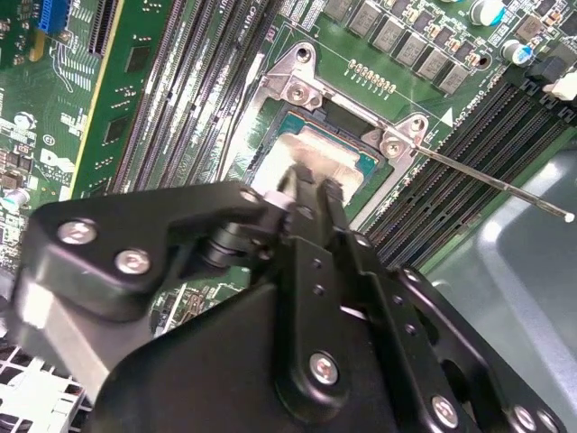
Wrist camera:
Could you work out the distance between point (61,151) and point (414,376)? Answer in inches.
Best guess: 6.7 inches.

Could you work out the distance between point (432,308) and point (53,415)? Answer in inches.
Best guess: 9.6 inches.

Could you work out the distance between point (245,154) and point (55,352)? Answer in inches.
Best guess: 4.4 inches.

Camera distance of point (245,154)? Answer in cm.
Somewhere near 15.9 centimetres.

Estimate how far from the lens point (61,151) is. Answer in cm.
Somewhere near 16.4 centimetres.

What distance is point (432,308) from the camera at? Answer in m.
It's about 0.106 metres away.

